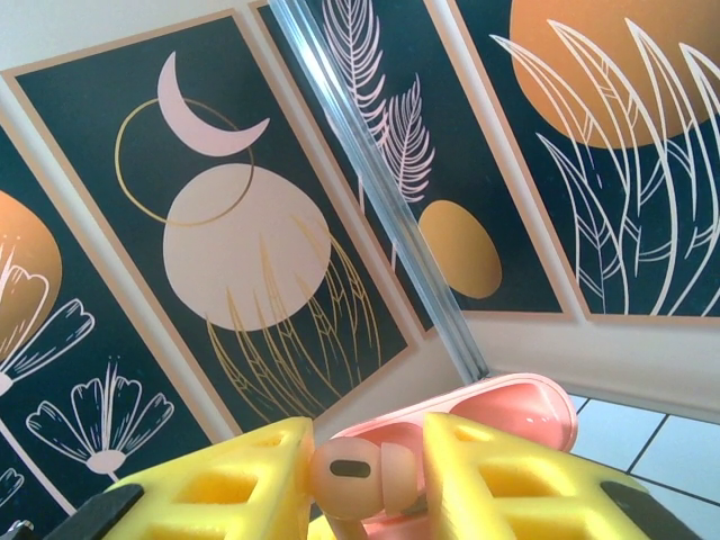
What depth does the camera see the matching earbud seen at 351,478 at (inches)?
3
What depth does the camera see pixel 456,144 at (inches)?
24
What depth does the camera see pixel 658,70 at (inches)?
15
